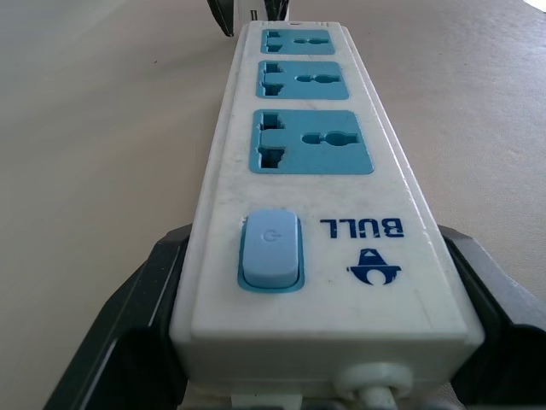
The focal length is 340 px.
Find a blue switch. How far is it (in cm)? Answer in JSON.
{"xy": [271, 266], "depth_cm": 6.3}
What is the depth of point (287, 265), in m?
0.063
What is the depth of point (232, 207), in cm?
7.8
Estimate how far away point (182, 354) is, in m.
0.061
